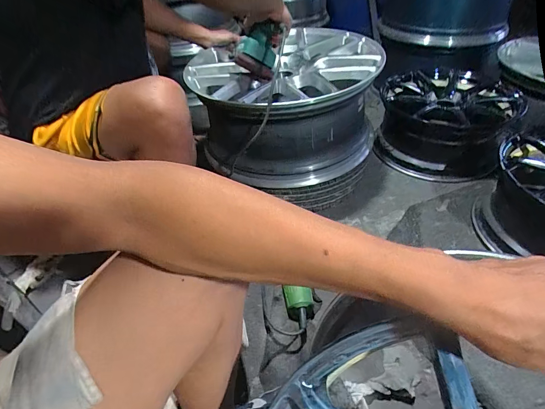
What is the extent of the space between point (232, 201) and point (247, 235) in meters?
0.026

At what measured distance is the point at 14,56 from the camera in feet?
2.436

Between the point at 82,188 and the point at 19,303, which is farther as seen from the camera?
the point at 19,303

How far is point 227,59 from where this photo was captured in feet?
2.988

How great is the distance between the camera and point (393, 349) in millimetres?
667

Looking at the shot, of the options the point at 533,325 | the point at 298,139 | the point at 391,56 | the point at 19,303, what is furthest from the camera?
the point at 391,56

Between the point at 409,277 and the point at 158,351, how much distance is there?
0.212 m

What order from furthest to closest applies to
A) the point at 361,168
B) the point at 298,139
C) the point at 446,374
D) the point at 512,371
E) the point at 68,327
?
the point at 361,168 > the point at 298,139 > the point at 512,371 > the point at 68,327 > the point at 446,374

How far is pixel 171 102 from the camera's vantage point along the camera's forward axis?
0.507 m

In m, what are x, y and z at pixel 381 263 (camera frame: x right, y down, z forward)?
(0.070, 0.038, 0.206)

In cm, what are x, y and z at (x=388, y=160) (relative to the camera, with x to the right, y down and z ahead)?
(40.3, -15.2, 111.9)

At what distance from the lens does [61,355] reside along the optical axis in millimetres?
262

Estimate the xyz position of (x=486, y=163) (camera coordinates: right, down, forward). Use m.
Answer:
(0.678, -0.129, 1.019)

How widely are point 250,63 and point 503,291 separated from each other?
0.780 m

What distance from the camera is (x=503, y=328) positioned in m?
0.192

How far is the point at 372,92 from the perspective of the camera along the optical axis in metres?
1.398

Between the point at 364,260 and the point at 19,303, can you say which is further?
the point at 19,303

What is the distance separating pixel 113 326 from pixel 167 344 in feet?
0.165

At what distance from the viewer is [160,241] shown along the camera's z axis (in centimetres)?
22.7

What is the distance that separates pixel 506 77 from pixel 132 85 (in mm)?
1165

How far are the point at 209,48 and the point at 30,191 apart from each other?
1.064 meters

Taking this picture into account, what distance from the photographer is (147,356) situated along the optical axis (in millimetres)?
274

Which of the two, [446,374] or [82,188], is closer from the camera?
[82,188]
